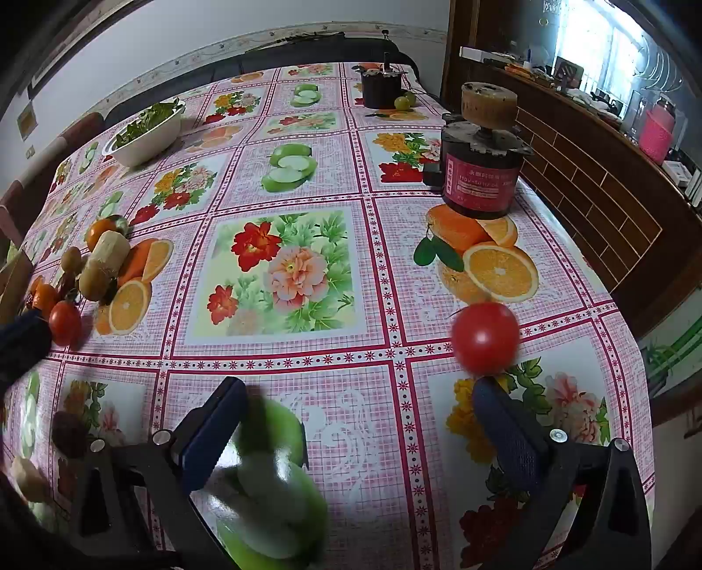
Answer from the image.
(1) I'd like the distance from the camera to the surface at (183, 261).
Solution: 0.155 m
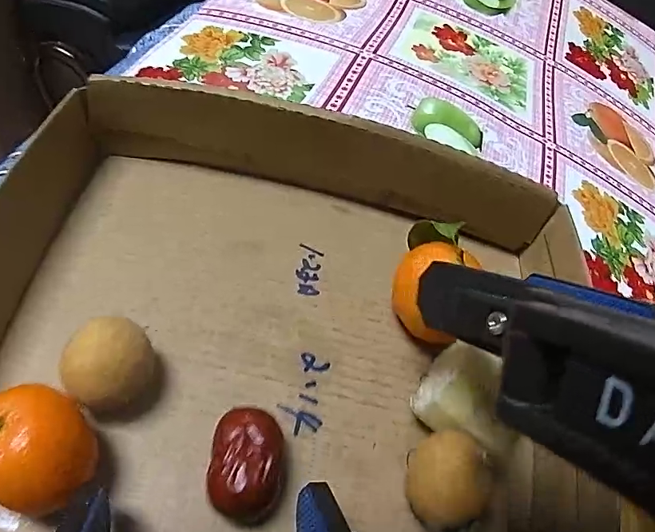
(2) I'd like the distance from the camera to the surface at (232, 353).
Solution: 0.152 m
